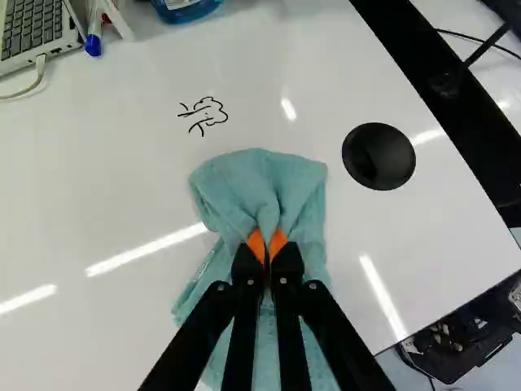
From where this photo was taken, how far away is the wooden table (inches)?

no wooden table visible

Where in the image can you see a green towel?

x=259, y=183

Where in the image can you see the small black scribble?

x=205, y=114

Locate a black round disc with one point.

x=378, y=157

